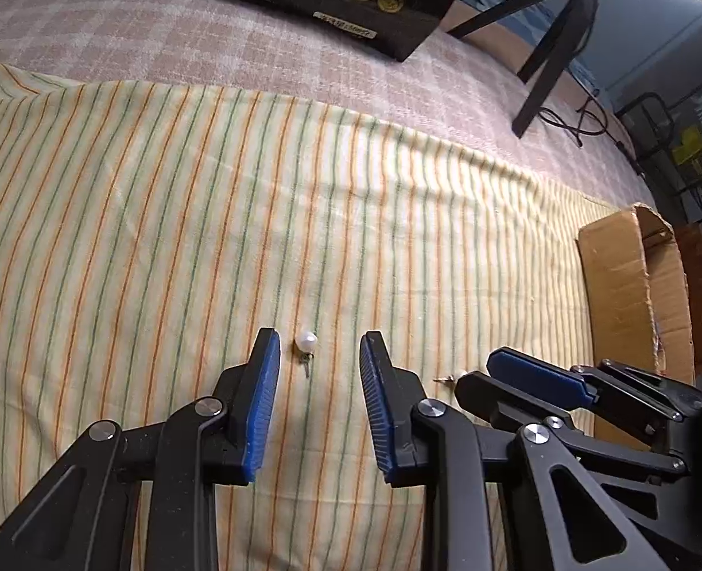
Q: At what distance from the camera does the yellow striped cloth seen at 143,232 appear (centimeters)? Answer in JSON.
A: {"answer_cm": 12.8}
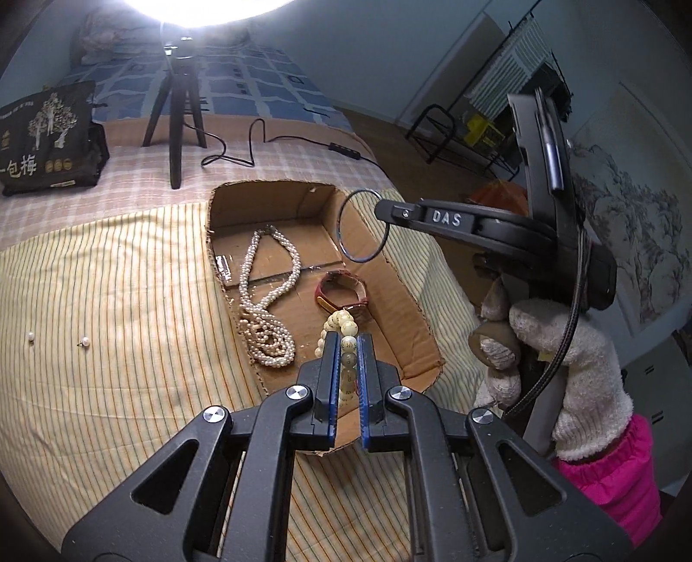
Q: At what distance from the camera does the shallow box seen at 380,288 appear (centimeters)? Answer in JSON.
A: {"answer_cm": 30.8}
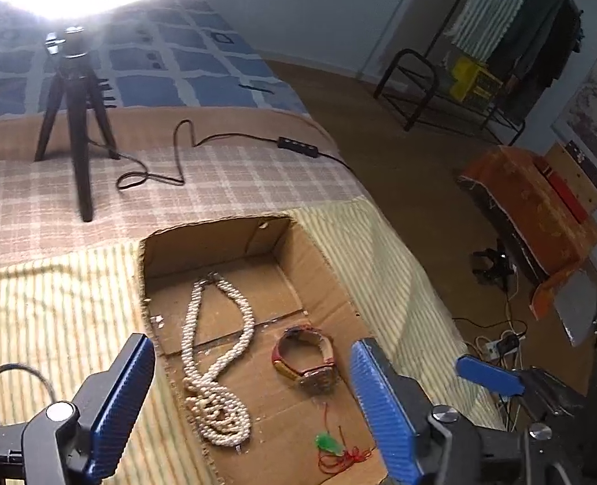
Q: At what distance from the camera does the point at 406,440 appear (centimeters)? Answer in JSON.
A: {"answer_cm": 7.3}
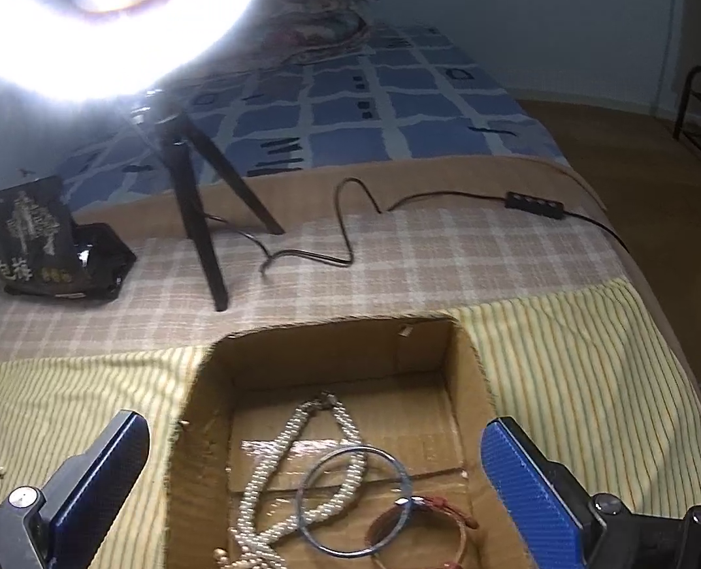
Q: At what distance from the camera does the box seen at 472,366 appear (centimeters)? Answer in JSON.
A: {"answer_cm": 22.9}
